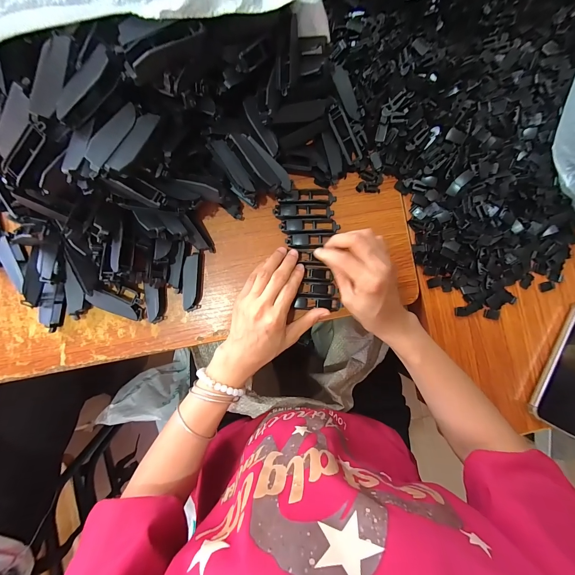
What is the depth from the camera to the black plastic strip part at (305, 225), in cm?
34.6
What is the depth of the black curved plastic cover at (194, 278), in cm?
33.3
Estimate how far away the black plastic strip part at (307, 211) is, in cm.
34.5
